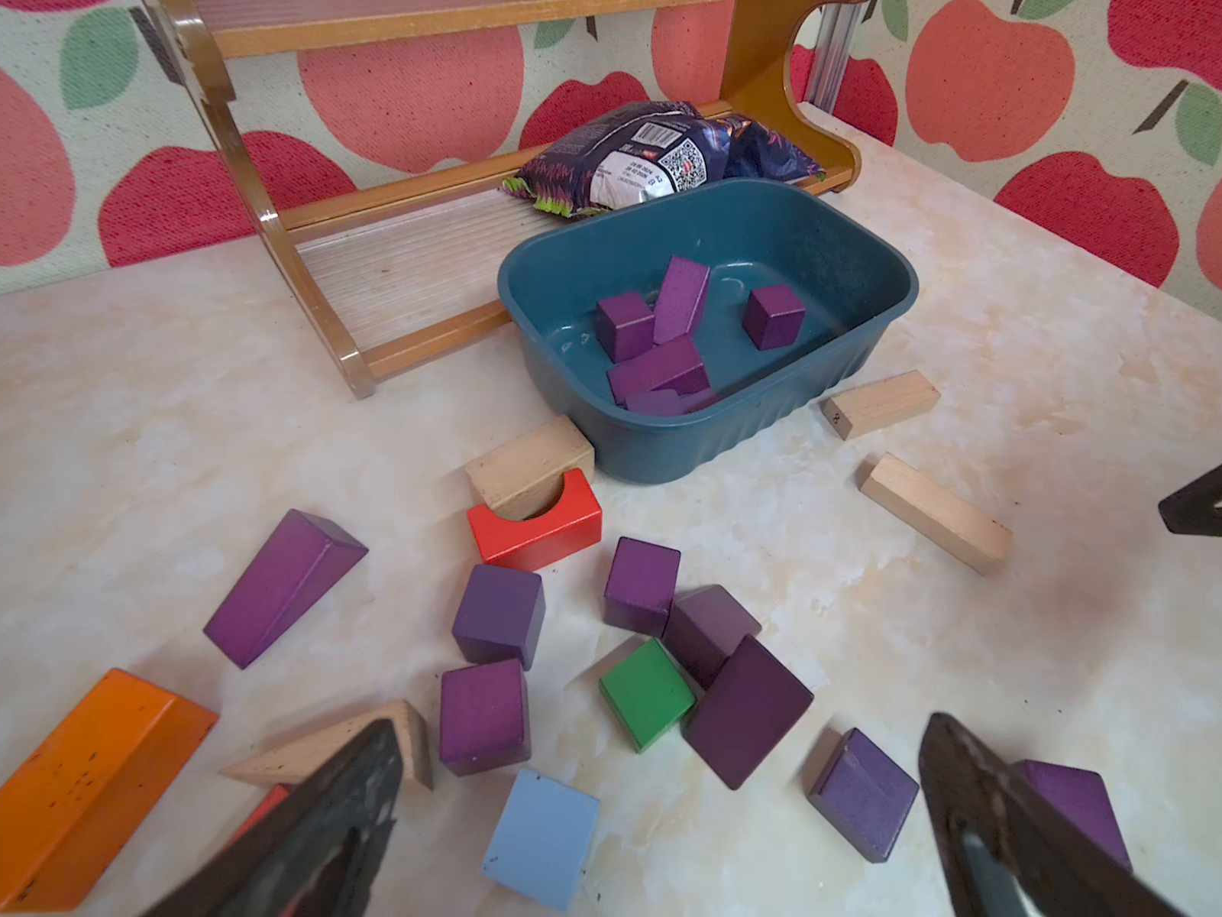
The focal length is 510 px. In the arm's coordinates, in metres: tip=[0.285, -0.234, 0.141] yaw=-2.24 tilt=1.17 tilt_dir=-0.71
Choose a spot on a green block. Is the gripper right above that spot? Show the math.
Green block: at (648, 701)
Spot straight below the gripper: (622, 827)
Error right in the image ≈ 0.009 m
Error up in the image ≈ 0.038 m
Image right, in the arm's axes = (cos(yaw), sin(yaw)) = (cos(-2.24), sin(-2.24)) = (-0.620, -0.784)
Image up, in the arm's axes = (-sin(yaw), cos(yaw)) = (0.784, -0.620)
Move = error right · image right + error up · image up = 0.009 · (-0.620, -0.784) + 0.038 · (0.784, -0.620) = (0.024, -0.031) m
Target = tip + move = (0.285, -0.234) + (0.024, -0.031) = (0.309, -0.265) m
Distance to move = √(0.024² + (-0.031)²) = 0.039 m
Lined up (within 0.02 m)? 0.039 ≥ 0.02, so no
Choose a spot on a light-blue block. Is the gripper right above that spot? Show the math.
Light-blue block: at (539, 835)
Spot straight below the gripper: (622, 827)
Error right in the image ≈ -0.028 m
Error up in the image ≈ -0.005 m
Image right, in the arm's axes = (cos(yaw), sin(yaw)) = (cos(-2.24), sin(-2.24)) = (-0.620, -0.784)
Image up, in the arm's axes = (-sin(yaw), cos(yaw)) = (0.784, -0.620)
Move = error right · image right + error up · image up = -0.028 · (-0.620, -0.784) + (-0.005) · (0.784, -0.620) = (0.013, 0.025) m
Target = tip + move = (0.285, -0.234) + (0.013, 0.025) = (0.298, -0.209) m
Distance to move = √(0.013² + 0.025²) = 0.028 m
Lined up (within 0.02 m)? 0.028 ≥ 0.02, so no
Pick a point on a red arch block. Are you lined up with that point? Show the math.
Red arch block: at (536, 527)
Spot straight below the gripper: (622, 827)
Error right in the image ≈ -0.044 m
Error up in the image ≈ 0.104 m
Image right, in the arm's axes = (cos(yaw), sin(yaw)) = (cos(-2.24), sin(-2.24)) = (-0.620, -0.784)
Image up, in the arm's axes = (-sin(yaw), cos(yaw)) = (0.784, -0.620)
Move = error right · image right + error up · image up = -0.044 · (-0.620, -0.784) + 0.104 · (0.784, -0.620) = (0.109, -0.030) m
Target = tip + move = (0.285, -0.234) + (0.109, -0.030) = (0.394, -0.264) m
Distance to move = √(0.109² + (-0.030)²) = 0.113 m
Lined up (within 0.02 m)? 0.113 ≥ 0.02, so no
